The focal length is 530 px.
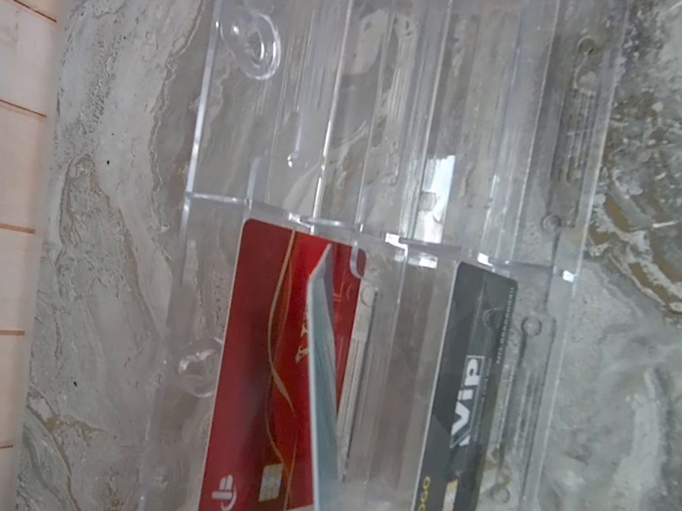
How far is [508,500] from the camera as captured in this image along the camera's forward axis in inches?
7.79

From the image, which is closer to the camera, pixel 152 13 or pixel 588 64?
pixel 588 64

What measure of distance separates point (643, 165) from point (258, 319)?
0.474 ft

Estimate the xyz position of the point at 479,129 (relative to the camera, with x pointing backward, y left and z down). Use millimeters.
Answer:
(-222, -55, -46)

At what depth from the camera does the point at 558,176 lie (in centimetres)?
20.6

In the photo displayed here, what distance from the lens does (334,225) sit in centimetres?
24.6

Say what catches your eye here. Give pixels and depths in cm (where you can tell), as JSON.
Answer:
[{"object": "teal card", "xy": [322, 397]}, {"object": "clear rack", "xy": [400, 26]}, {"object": "black card", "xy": [462, 413], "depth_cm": 17.2}, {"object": "red card", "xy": [275, 381], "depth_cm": 15.7}]

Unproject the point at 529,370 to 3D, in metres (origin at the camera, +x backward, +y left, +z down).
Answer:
(-0.201, -0.071, 0.042)

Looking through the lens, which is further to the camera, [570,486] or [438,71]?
[438,71]

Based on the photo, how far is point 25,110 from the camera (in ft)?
1.204

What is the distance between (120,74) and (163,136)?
5.5cm

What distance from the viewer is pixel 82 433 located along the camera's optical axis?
0.307 metres

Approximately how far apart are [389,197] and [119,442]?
0.656ft

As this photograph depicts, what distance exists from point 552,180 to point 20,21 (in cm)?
35.2

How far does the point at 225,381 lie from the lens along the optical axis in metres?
0.142

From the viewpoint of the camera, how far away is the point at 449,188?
22.4cm

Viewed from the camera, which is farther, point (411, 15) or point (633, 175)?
point (411, 15)

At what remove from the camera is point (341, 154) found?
250 mm
